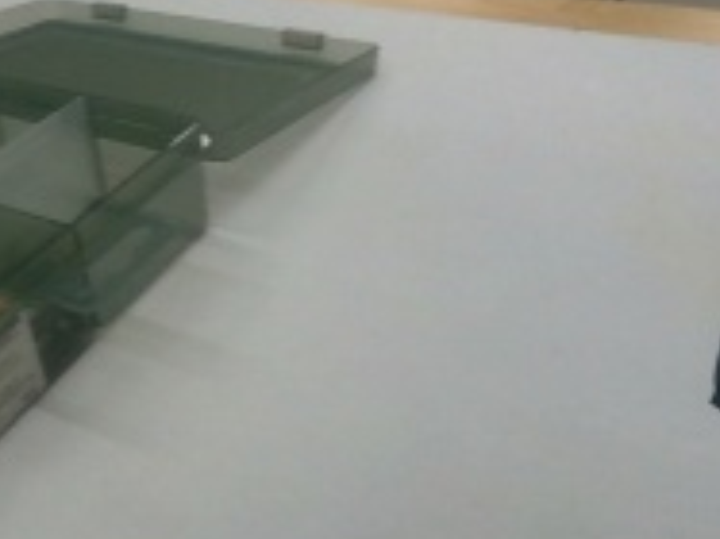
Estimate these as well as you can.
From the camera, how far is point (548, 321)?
about 0.248m
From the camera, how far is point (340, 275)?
about 0.267m
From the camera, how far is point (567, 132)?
about 0.334m
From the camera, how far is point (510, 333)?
about 0.244m
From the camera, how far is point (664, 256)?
about 0.270m
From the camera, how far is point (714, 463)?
about 0.206m
